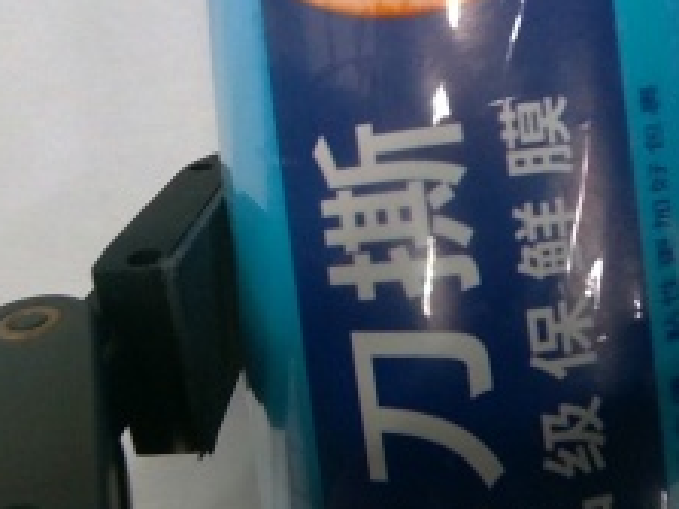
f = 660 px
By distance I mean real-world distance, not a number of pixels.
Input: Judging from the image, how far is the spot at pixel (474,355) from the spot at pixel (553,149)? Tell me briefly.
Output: Approximately 0.023 m.
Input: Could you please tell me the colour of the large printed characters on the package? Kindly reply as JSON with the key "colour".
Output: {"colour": "white"}
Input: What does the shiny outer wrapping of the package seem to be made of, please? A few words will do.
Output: Glossy plastic film
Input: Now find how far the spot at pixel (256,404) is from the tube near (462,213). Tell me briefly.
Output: Somewhere around 0.038 m.
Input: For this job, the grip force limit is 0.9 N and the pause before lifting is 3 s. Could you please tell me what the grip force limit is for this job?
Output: The grip force limit is 0.9 N.
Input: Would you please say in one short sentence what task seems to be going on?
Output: A gripper seems to be handling or reaching for a packaged roll.
